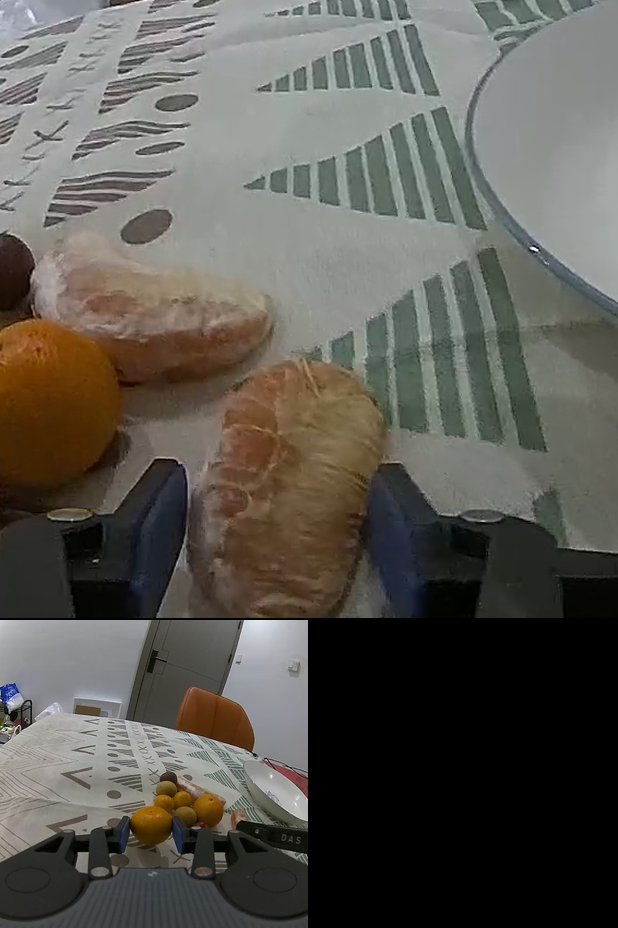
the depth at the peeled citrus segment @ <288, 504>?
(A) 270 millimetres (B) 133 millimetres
B

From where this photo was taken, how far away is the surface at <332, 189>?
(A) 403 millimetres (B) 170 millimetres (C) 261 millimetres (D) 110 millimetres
C

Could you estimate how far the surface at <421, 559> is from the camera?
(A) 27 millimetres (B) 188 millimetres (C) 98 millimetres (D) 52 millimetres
C

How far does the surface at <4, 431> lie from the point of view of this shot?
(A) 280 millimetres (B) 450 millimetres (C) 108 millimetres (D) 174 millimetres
D

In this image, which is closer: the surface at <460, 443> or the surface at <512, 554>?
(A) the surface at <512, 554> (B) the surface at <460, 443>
A

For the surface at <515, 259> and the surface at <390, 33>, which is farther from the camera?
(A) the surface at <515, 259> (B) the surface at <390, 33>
B

